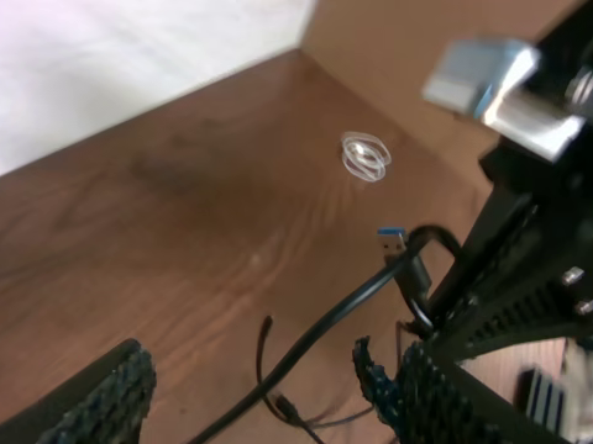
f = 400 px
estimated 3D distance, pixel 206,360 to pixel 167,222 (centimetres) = 20.0
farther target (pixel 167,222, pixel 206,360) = pixel 167,222
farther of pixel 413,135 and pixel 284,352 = pixel 413,135
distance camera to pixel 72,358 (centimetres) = 41.5
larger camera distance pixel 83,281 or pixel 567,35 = pixel 83,281
